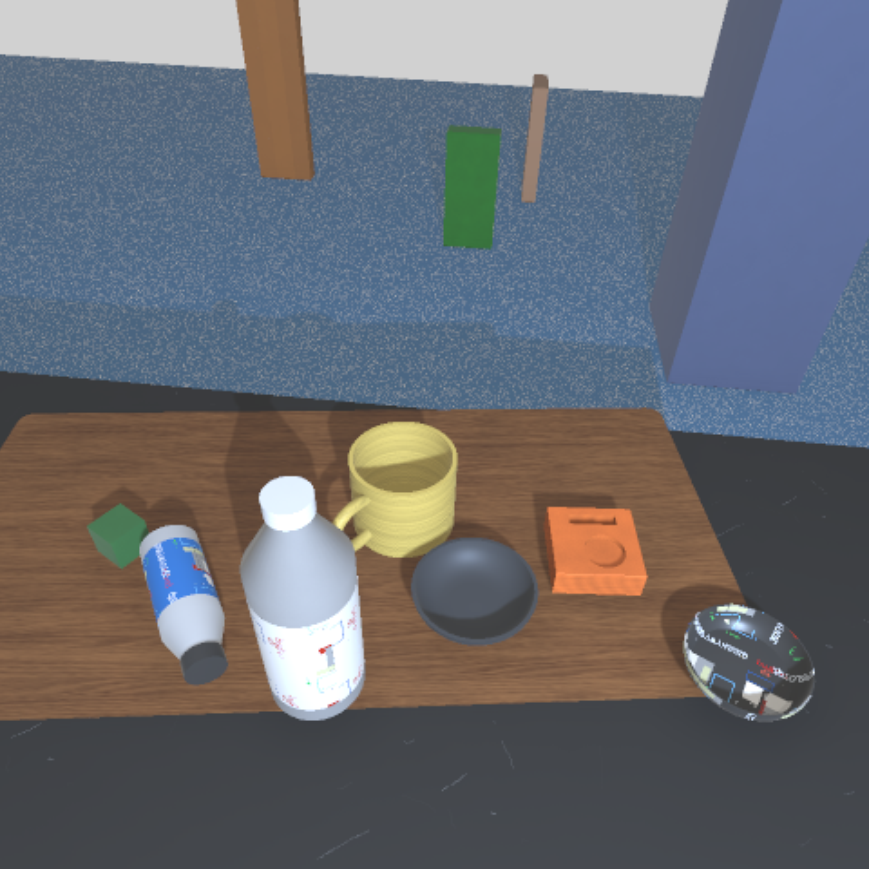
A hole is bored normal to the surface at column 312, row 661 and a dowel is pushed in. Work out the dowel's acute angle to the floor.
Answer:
approx. 0 deg
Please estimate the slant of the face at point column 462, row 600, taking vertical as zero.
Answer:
approx. 90 deg
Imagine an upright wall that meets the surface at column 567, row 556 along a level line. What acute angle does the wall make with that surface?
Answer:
approx. 90 deg
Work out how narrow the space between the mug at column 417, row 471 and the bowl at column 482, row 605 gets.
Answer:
approx. 1.5 cm
